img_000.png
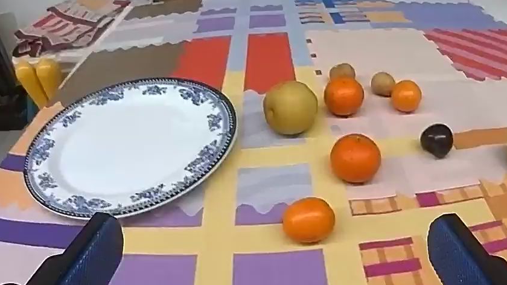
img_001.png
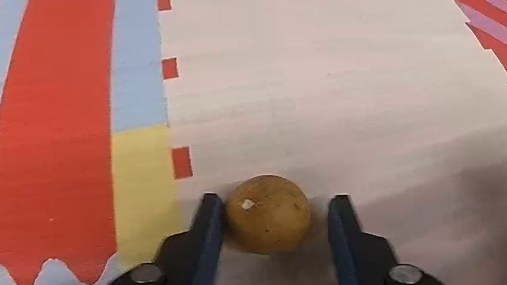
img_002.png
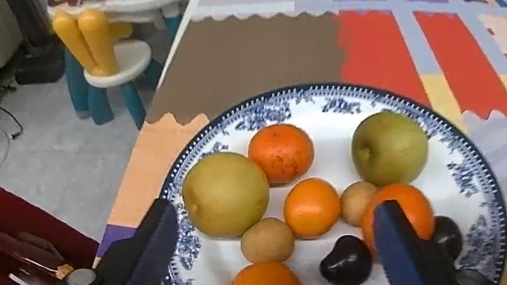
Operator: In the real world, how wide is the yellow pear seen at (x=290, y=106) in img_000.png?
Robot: approximately 5.0 cm
